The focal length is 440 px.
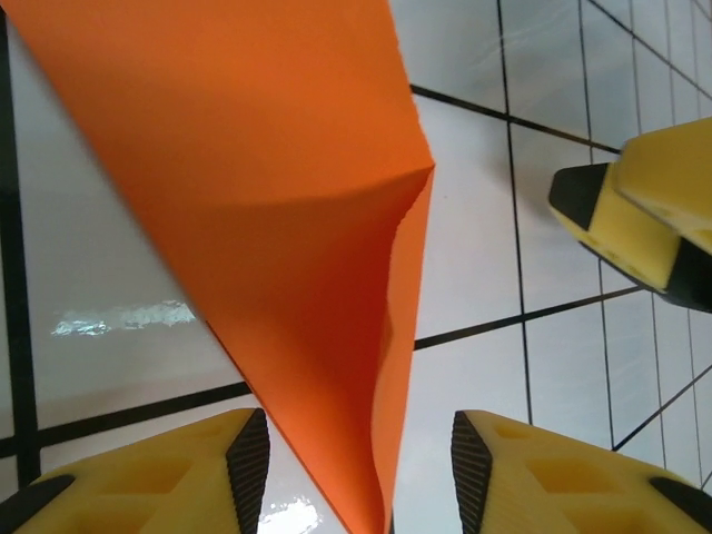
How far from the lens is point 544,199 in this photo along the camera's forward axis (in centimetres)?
23.9

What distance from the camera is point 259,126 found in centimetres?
12.8

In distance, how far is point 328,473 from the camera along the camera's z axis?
0.14 meters

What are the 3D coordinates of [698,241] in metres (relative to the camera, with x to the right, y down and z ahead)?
(0.094, -0.008, 0.119)

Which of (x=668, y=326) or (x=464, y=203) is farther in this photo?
(x=668, y=326)

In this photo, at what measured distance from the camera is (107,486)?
0.203ft

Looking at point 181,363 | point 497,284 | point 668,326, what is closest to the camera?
point 181,363

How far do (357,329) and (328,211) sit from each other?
4.0cm

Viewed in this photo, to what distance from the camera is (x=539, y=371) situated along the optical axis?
22.7cm

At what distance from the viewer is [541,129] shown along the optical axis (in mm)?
241

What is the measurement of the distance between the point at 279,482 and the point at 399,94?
0.14 m

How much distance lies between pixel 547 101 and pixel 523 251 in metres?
0.09

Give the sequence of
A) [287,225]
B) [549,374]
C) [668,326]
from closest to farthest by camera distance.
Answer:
1. [287,225]
2. [549,374]
3. [668,326]

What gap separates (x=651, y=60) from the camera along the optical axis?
1.229ft

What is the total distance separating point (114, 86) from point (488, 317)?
0.17 meters

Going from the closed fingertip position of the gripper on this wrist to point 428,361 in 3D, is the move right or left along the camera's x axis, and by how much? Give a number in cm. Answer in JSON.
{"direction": "right", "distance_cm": 2.8}

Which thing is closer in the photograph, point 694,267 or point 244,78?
point 244,78

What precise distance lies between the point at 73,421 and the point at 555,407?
22.5 cm

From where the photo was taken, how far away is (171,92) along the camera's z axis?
0.369 ft

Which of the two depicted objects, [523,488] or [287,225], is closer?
[523,488]

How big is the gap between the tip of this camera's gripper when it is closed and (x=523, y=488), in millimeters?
40

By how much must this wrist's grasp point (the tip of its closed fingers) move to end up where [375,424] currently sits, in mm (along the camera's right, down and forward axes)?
(6, 19, 58)

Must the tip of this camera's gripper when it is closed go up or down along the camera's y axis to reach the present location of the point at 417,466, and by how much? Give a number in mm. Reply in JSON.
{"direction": "down", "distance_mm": 40}

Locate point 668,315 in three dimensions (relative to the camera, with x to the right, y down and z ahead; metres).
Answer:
(0.267, 0.039, 0.371)

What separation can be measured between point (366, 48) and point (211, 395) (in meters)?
0.13

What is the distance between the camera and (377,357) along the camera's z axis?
152 mm

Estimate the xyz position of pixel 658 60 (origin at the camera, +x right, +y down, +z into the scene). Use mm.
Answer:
(272, -187, 389)
